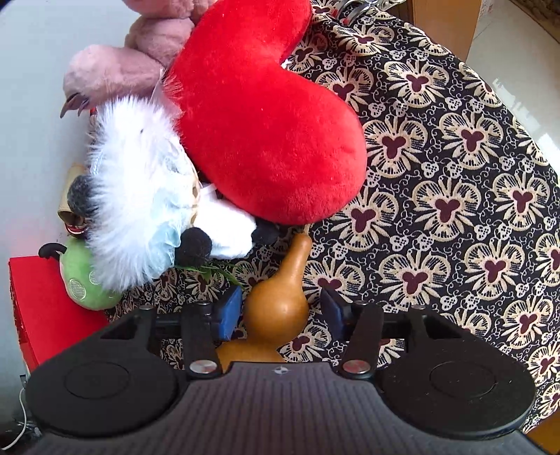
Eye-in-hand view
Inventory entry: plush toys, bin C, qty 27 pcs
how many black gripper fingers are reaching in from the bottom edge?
two fingers
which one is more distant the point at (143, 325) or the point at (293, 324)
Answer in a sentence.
In terms of distance to the camera, between the point at (143, 325) and the point at (293, 324) the larger belongs to the point at (293, 324).
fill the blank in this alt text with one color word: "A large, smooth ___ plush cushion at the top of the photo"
Red
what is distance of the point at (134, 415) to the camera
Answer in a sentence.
From the lens, the point at (134, 415) is about 3.8 cm away.
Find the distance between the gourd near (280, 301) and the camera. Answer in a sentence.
From the lens, the gourd near (280, 301) is about 11.8 cm away.
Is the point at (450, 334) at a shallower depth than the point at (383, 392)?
no
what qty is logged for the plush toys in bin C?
The logged quantity is 27 pcs.
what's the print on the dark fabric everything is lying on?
It has tan flower-like shapes with dark red hearts in the middle and small paw prints between them.
